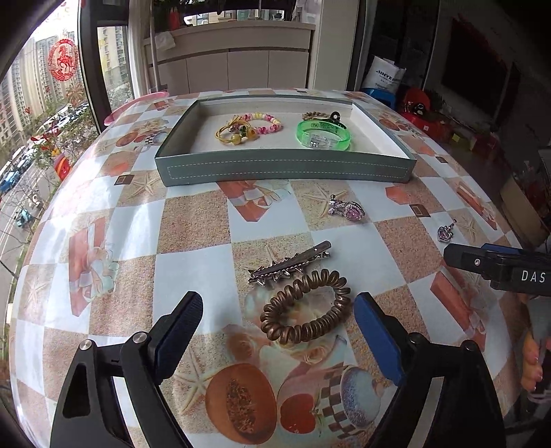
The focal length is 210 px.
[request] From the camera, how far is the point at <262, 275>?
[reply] about 14 cm
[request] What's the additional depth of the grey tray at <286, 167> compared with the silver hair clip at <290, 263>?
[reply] about 5 cm
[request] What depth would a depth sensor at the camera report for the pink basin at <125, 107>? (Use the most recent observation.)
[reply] about 84 cm
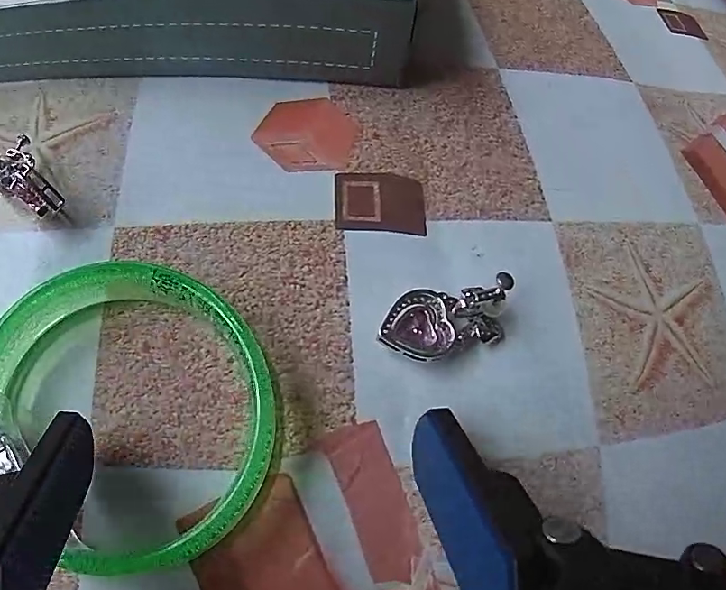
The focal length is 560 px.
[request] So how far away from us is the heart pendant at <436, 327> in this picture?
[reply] about 13 cm
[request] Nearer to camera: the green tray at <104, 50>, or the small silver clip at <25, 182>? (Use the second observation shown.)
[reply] the small silver clip
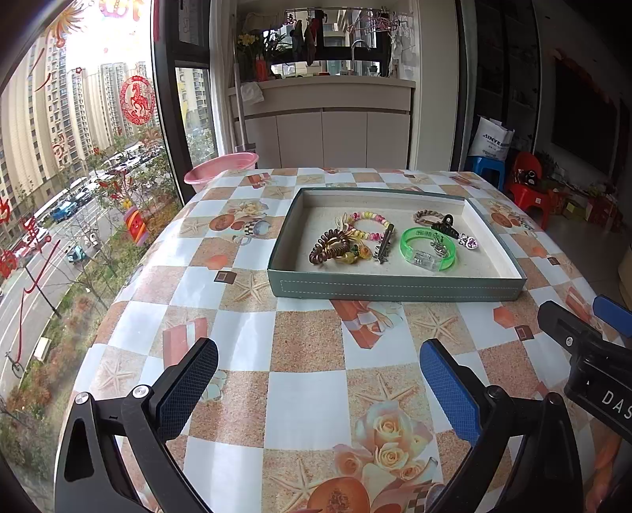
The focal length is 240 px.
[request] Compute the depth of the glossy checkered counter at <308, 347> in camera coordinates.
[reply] about 21 cm
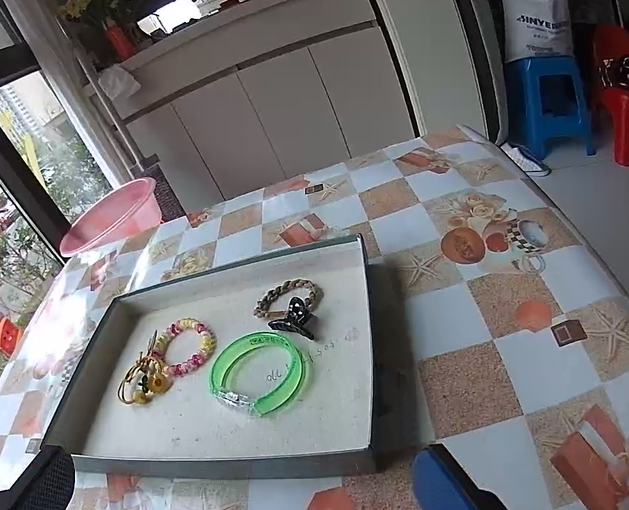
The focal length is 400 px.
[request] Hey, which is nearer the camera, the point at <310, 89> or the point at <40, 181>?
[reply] the point at <40, 181>
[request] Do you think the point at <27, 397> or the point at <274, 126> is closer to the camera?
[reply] the point at <27, 397>
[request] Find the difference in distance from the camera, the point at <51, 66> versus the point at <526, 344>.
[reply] about 99 cm
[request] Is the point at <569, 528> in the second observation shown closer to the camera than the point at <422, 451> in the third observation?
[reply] yes
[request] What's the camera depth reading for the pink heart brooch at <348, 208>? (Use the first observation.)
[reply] about 17 cm
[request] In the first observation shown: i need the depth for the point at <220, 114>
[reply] about 32 cm
